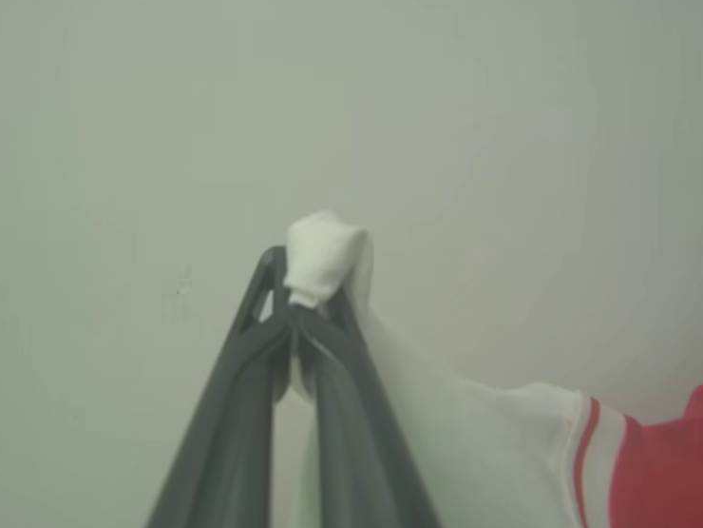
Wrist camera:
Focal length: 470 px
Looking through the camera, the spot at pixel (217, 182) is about 34 cm away.
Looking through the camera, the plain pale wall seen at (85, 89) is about 32 cm away.
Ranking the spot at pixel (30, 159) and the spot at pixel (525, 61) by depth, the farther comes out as the spot at pixel (525, 61).
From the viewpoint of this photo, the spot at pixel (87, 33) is 31 cm away.
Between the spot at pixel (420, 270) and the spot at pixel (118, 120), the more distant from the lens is the spot at pixel (420, 270).
